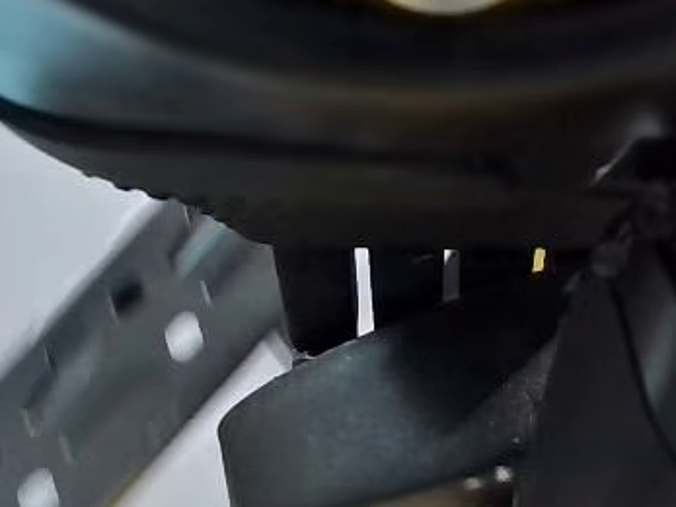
**Question:** Depth order question: does point (636, 429) come after point (489, 311) going away from the camera?
**Answer:** No

**Question:** Depth order question: does point (554, 398) come after point (164, 229) going away from the camera?
**Answer:** No

**Question:** How far away from the viewer does point (2, 28) sit in centimetres?
**Answer:** 5.8 cm

**Question:** Camera distance of point (562, 474) in centimetres?
**Answer:** 6.2 cm

**Question:** Estimate the camera's range to point (310, 192). (in centimetres)
**Answer:** 6.5 cm

**Question:** Could you work out the distance between point (636, 429) and point (554, 398) in centimetres?
**Answer:** 1.3 cm

